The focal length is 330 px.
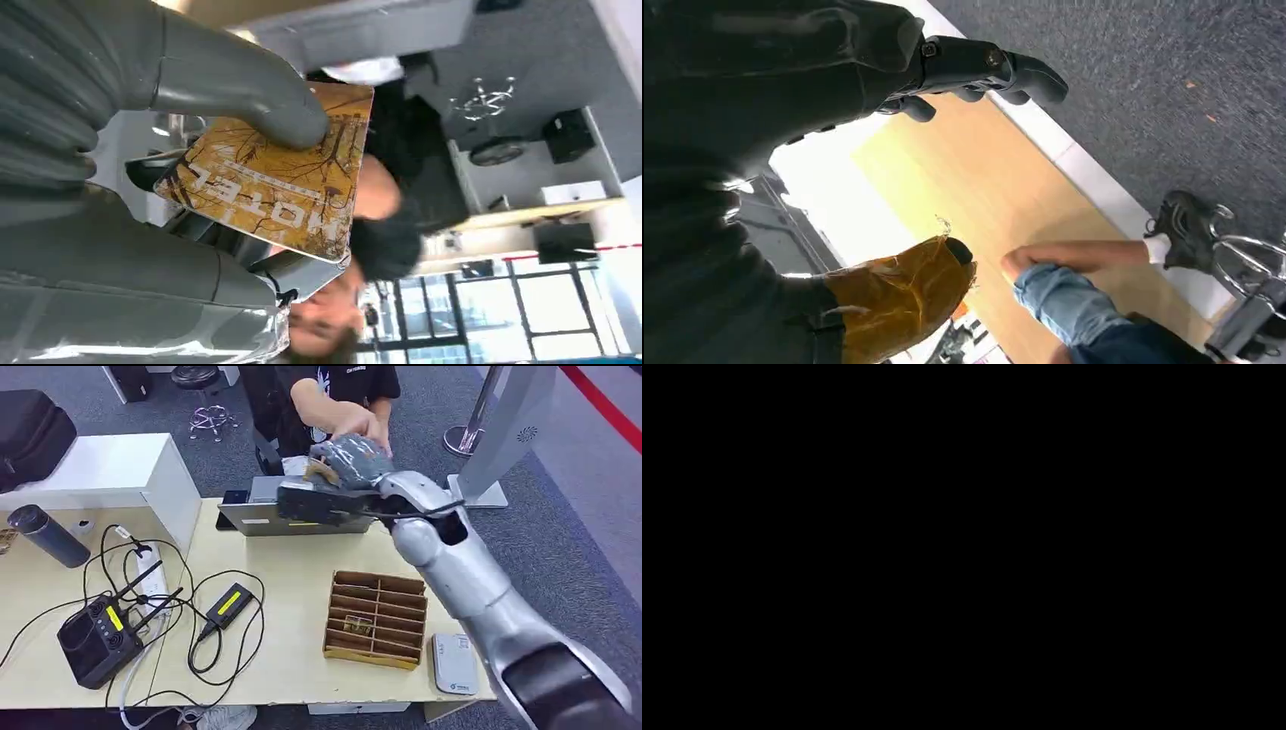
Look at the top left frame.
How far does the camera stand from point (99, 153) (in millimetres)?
1316

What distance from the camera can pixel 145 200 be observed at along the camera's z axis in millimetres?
1375
